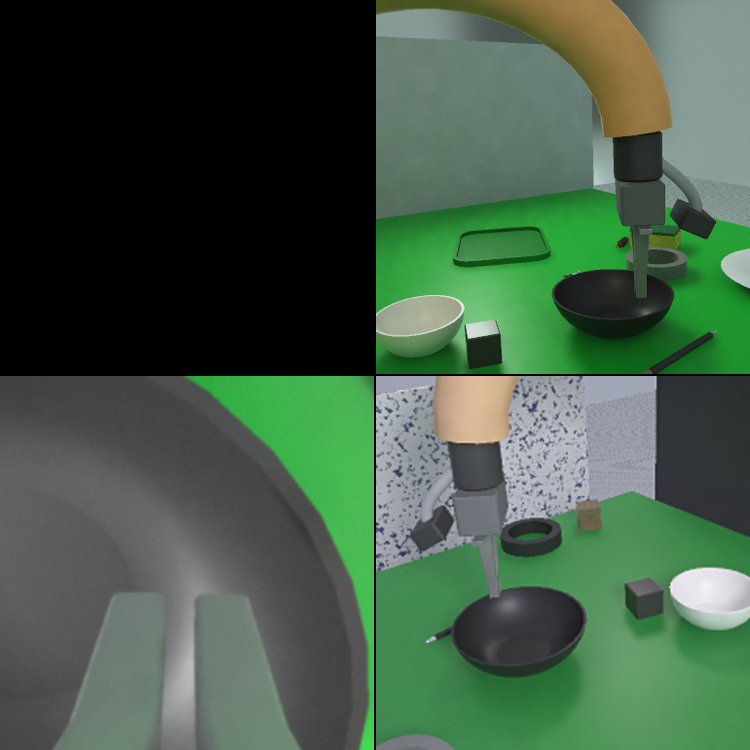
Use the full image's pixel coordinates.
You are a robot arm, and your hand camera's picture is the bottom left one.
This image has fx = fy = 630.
Operator: The spot at [245, 440]: less than 13cm from camera? Answer yes or no.
Robot: yes
Operator: is the camera less than 20cm away from the spot at [260, 472]
Answer yes or no.
Robot: yes
Operator: Can you tell if the spot at [135, 470] is more than 8.1cm away from the camera? Answer yes or no.
Robot: yes
Operator: Taking depth into account, what's the distance between the spot at [135, 470] and the spot at [23, 711]?
Robot: 7.9cm
Operator: what is distance of the spot at [317, 437] to the camera
Robot: 14.2cm
Operator: Guess how far the spot at [283, 578] is from the lens.
Robot: 12.7cm
Operator: What's the distance to the spot at [23, 711] from the camera position?
Robot: 17.3cm
